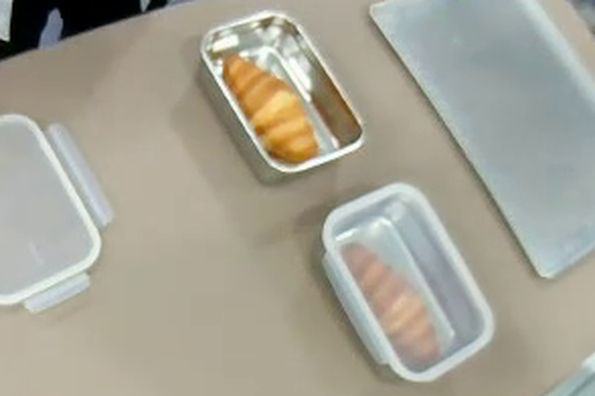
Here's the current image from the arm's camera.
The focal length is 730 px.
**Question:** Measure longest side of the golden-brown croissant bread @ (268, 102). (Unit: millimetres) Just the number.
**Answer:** 134

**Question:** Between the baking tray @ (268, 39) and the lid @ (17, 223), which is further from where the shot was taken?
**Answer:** baking tray

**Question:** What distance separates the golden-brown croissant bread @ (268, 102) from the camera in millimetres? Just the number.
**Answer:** 747

